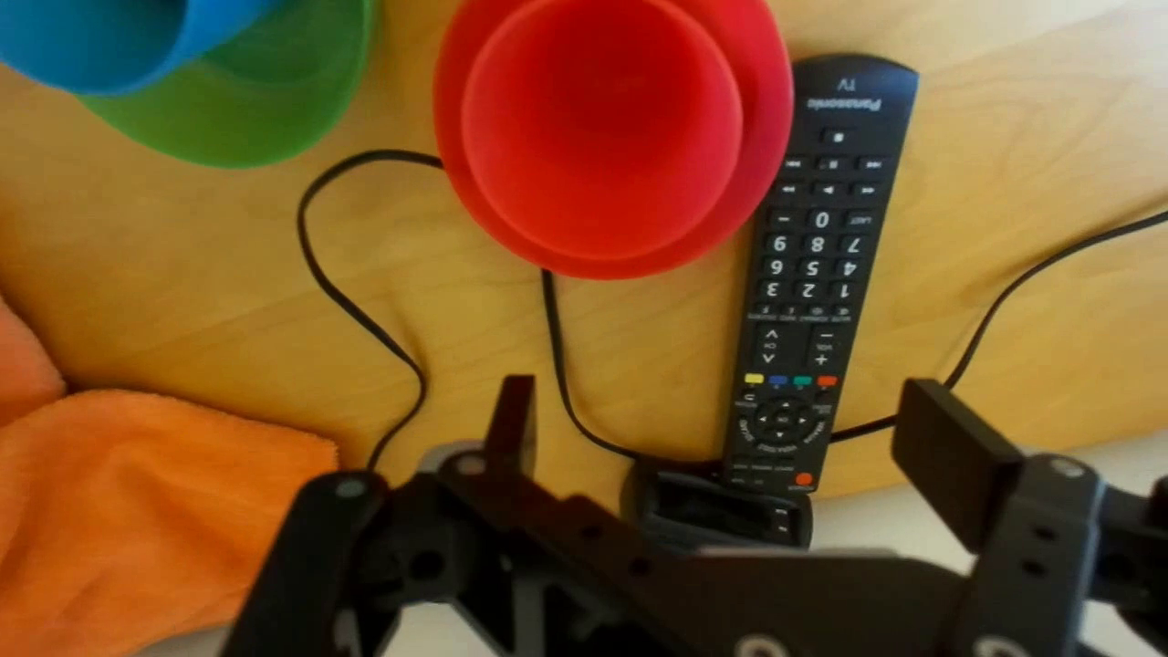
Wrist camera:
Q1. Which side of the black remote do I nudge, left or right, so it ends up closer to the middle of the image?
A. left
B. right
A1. B. right

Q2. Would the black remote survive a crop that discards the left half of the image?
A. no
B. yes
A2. B. yes

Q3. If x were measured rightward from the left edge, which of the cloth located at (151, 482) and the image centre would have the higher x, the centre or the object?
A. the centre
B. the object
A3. A. the centre

